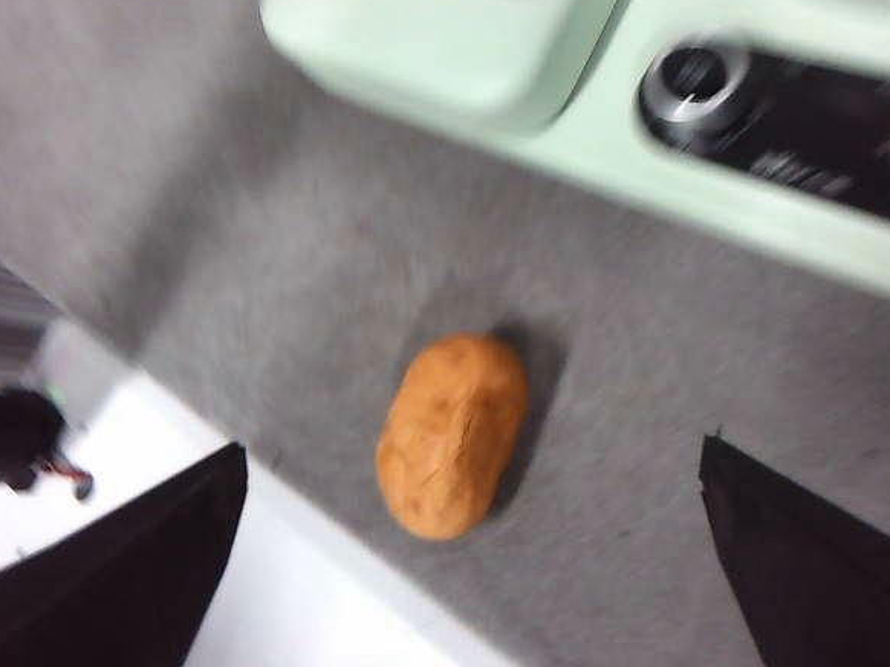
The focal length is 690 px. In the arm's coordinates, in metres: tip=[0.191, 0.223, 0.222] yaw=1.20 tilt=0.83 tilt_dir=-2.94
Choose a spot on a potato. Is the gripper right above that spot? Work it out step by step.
Potato: pixel (451, 432)
Going straight down, the gripper lands at: (709, 492)
Offset right in the image ≈ -0.090 m
Offset up in the image ≈ 0.023 m
Image right, in the arm's axes = (cos(yaw), sin(yaw)) = (cos(1.20), sin(1.20)) = (0.362, 0.932)
Image up, in the arm's axes = (-sin(yaw), cos(yaw)) = (-0.932, 0.362)
Move = offset right · image right + offset up · image up = -0.090 · (0.362, 0.932) + 0.023 · (-0.932, 0.362) = (-0.054, -0.076) m
Target = tip + move = (0.191, 0.223) + (-0.054, -0.076) = (0.137, 0.147) m
Length of the move = √((-0.054)² + (-0.076)²) = 0.093 m
Lined up (within 0.02 m)? 0.093 ≥ 0.02, so no
